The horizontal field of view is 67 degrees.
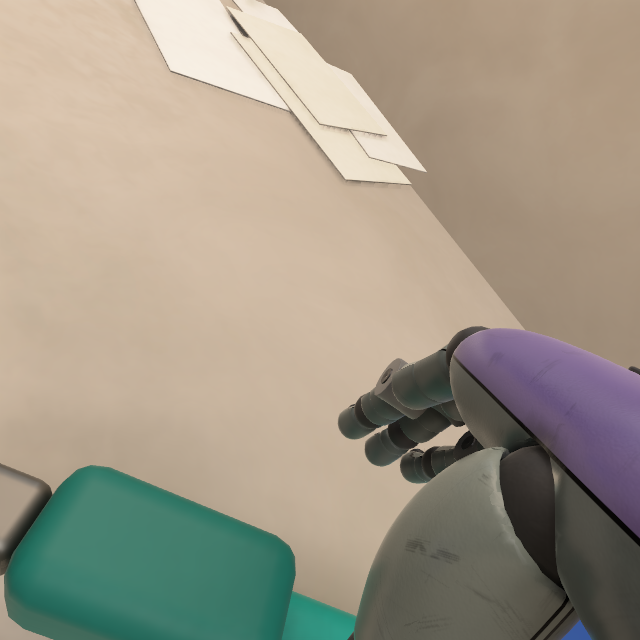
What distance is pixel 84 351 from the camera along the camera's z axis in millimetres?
353

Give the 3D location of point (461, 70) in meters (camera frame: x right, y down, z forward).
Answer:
(0.392, -0.691, 1.340)

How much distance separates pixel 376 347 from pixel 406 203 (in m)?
0.415

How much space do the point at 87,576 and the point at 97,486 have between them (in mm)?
34

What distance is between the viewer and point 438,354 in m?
0.138

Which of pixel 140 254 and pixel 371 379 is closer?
pixel 140 254

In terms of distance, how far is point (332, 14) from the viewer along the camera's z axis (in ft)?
5.279

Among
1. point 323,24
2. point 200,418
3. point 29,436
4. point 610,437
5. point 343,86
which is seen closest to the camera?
point 610,437

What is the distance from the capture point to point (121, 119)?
21.63 inches

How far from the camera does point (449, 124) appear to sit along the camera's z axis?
4.535 feet

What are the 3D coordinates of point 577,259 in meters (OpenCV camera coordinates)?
(0.640, -0.150, 1.202)

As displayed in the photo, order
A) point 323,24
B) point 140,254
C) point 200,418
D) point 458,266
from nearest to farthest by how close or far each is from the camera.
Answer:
point 200,418 → point 140,254 → point 458,266 → point 323,24

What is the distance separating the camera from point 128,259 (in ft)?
1.408

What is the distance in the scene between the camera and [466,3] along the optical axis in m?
1.308

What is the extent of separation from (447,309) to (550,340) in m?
0.630

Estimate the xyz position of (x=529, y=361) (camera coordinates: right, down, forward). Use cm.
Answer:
(4.1, 0.8, 9.5)

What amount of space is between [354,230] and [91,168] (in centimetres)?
35.8

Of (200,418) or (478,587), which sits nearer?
(478,587)

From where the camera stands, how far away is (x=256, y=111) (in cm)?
76.2

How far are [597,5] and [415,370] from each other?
135.5 centimetres

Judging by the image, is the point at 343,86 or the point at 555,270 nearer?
the point at 343,86

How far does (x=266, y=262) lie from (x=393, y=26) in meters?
1.270

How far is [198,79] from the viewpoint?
2.330ft
